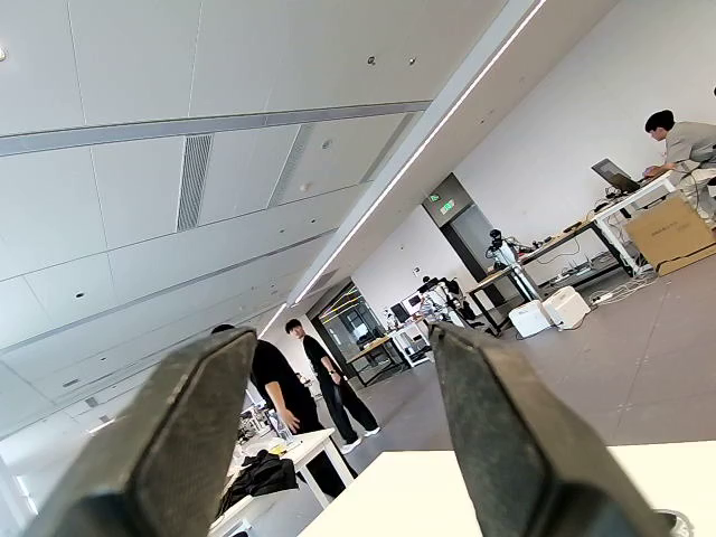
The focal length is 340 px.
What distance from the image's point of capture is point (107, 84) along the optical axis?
1490 mm

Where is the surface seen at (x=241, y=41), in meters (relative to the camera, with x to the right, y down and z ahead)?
(-0.543, -1.228, 1.645)

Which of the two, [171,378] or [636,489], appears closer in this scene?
[636,489]

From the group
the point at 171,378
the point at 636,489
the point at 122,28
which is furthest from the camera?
the point at 122,28

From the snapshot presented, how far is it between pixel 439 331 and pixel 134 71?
199.8cm

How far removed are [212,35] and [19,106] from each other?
33.67 inches

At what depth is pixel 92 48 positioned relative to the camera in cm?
133.8

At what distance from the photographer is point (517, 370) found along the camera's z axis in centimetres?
6.7

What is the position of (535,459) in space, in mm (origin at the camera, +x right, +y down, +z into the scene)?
(29, 26, 54)

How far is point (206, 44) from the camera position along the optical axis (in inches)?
61.94

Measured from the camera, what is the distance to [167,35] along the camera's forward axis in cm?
145.0

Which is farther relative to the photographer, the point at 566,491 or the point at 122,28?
the point at 122,28

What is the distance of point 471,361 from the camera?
7.4 cm

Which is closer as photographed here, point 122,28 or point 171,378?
point 171,378

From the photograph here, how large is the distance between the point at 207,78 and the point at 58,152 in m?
0.808

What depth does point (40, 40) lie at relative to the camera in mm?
1218

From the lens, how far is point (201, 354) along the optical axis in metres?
0.074

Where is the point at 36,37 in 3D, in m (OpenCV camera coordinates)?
(-1.165, -0.951, 1.203)

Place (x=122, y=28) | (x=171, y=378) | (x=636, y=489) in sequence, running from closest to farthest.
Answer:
(x=636, y=489)
(x=171, y=378)
(x=122, y=28)

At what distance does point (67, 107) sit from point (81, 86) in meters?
0.119

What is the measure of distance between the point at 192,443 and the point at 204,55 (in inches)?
80.78

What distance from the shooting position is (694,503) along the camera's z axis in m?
0.283

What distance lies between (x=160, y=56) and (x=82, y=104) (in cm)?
40.9
